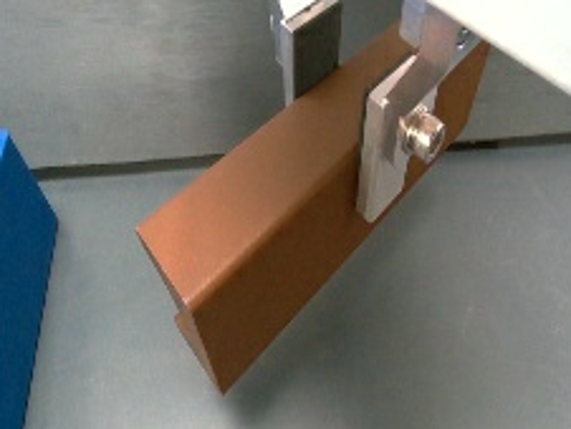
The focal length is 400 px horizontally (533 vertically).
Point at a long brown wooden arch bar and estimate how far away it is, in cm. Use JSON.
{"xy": [238, 251], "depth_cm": 11.8}
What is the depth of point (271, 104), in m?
0.240
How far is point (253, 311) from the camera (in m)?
0.136
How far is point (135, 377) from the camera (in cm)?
18.3
